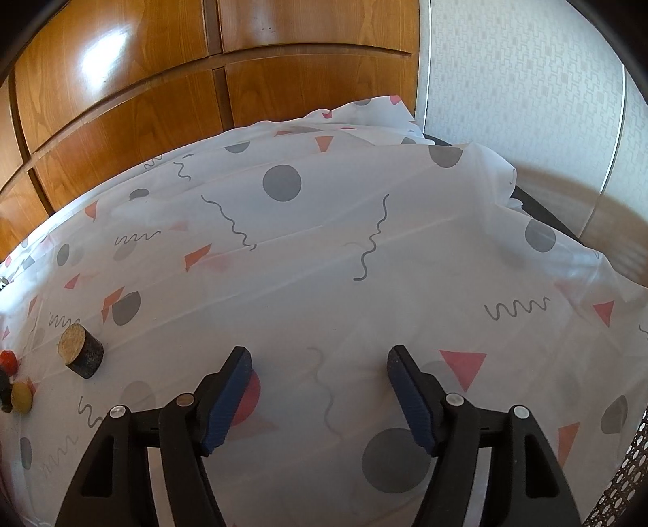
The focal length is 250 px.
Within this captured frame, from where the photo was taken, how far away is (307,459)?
3.45 inches

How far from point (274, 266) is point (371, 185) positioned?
97 millimetres

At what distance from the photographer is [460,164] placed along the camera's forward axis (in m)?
0.162

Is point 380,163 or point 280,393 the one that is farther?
point 380,163

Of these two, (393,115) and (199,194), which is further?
(393,115)

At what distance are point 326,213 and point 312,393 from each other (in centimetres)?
13.4

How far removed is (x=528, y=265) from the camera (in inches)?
5.98

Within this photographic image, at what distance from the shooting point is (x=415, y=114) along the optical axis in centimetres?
43.0

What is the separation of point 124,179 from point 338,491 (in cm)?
45.0

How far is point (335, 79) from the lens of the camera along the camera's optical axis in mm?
325

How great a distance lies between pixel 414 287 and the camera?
5.76 inches

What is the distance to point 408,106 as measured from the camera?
0.409 metres

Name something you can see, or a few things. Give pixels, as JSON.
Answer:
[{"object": "small red fruit", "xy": [8, 360]}]

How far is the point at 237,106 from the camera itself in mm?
309

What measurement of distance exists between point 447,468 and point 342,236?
157 mm

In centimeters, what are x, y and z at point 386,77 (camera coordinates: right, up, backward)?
(13.1, 39.7, -34.6)

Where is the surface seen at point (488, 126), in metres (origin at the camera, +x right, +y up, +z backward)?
(0.298, 0.275, -0.295)
